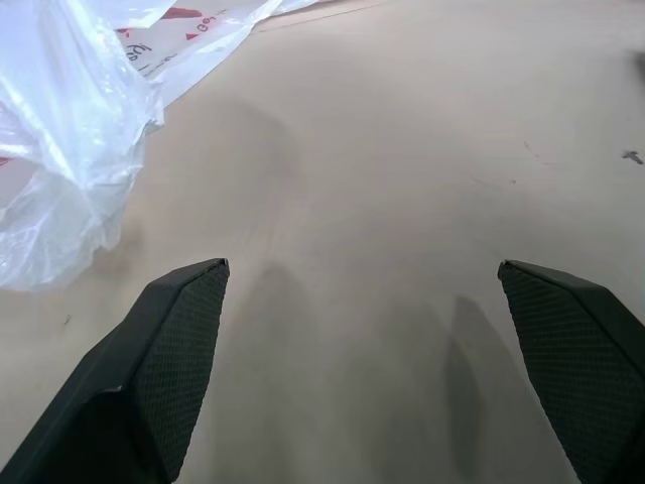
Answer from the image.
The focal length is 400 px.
camera depth of pixel column 171, row 216 - 5.4 inches
pixel column 398, row 442 distance to camera - 3.5 inches
depth to pixel column 190, row 103 - 7.5 inches
d(pixel column 271, row 118, pixel column 180, row 422) - 5.4 inches
